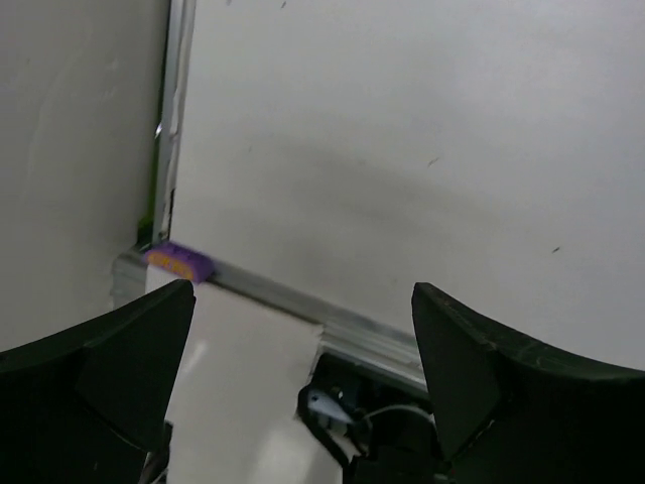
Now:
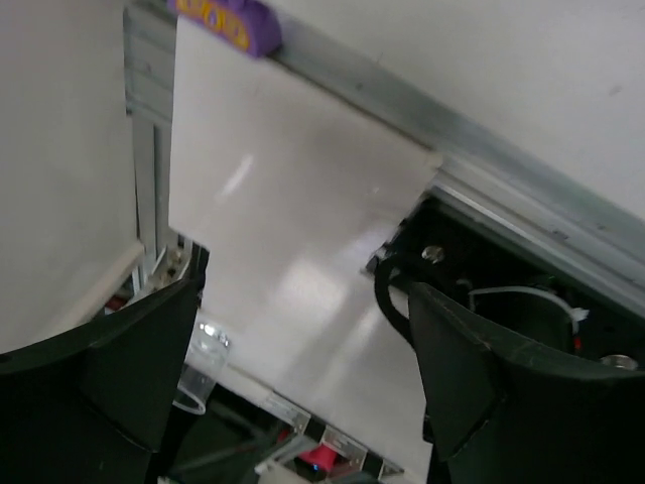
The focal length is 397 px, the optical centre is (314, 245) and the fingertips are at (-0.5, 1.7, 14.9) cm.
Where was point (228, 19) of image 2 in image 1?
[179, 265]
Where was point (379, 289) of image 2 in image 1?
[310, 426]
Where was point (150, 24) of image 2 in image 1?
[129, 268]
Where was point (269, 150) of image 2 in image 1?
[215, 336]
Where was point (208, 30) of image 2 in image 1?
[167, 271]
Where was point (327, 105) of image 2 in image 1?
[246, 304]
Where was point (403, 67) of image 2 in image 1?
[285, 280]
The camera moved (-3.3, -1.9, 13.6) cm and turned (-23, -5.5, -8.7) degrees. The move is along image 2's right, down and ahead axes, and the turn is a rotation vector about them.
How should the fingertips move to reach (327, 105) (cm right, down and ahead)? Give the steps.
Match in image 1: (246, 304)
Lens distortion: small
With the camera's turn undone = (246, 304) rotated by (23, 5.5, 8.7) degrees = (288, 134)
Shift in x = 288 - 327 = -39 px
Pixels from centre = 288 - 314 = -26 px
Depth = (focal length * move right - pixels from centre * move ahead) / shift = (397 * (-3.3) - (-26) * 13.6) / (-39) = (-1310.1 - (-353.6)) / (-39) = -956.5 / (-39) = 24.5 cm
Right of the camera = (x - centre x) * depth / focal length = (327 - 314) * 24.5 / 397 = 0.8 cm
Down from the camera = (y - centre y) * depth / focal length = (105 - 245) * 24.5 / 397 = -8.6 cm
From the fingertips = (right, down, depth) - fingertips = (0.8, -8.6, 24.5) - (-0.5, 1.7, 14.9) = (1.3, -10.3, 9.6) cm
If I closed now, would that point be between the fingertips? no
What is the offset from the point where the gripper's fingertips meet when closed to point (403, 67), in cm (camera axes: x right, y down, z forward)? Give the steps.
Match in image 1: (285, 280)
Lens distortion: small
With the camera's turn undone = (285, 280) rotated by (23, 5.5, 8.7) degrees = (331, 115)
Shift in x = 331 - 403 = -72 px
Pixels from centre = 331 - 314 = 17 px
Depth = (focal length * move right - pixels from centre * move ahead) / shift = (397 * (-3.3) - 17 * 13.6) / (-72) = (-1310.1 - 231.2) / (-72) = -1541.3 / (-72) = 21.4 cm
Right of the camera = (x - centre x) * depth / focal length = (403 - 314) * 21.4 / 397 = 4.8 cm
Down from the camera = (y - centre y) * depth / focal length = (67 - 245) * 21.4 / 397 = -9.6 cm
From the fingertips = (right, down, depth) - fingertips = (4.8, -9.6, 21.4) - (-0.5, 1.7, 14.9) = (5.3, -11.3, 6.5) cm
If I closed now, would that point be between the fingertips? no
